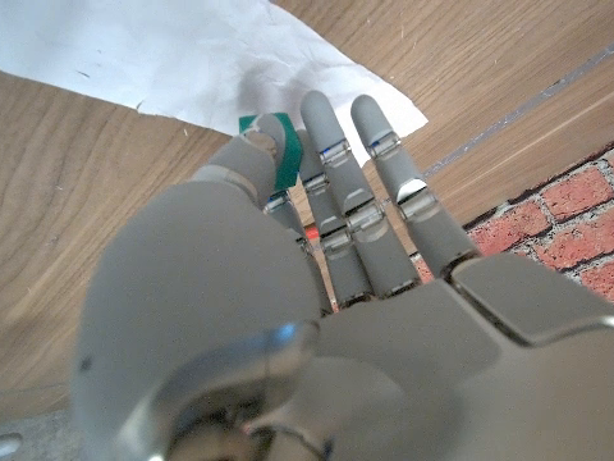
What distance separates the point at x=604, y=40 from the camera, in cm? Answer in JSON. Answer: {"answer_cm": 24.4}
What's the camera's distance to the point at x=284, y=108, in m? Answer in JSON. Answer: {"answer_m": 0.204}
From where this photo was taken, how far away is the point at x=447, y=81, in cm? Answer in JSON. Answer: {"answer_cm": 22.9}
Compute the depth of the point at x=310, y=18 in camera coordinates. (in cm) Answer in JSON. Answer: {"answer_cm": 16.2}
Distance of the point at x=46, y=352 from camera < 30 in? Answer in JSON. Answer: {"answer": true}
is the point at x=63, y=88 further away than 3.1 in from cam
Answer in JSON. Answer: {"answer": true}
